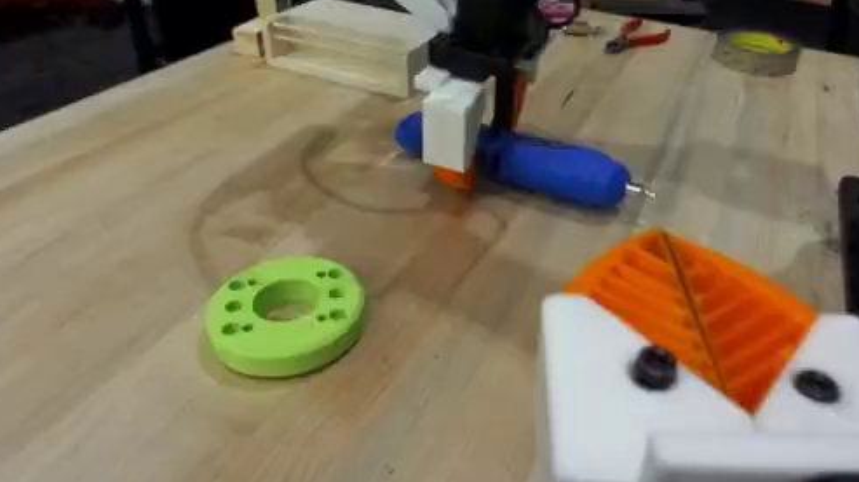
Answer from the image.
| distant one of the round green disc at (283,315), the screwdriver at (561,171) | screwdriver |
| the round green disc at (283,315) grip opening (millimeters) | 87 |
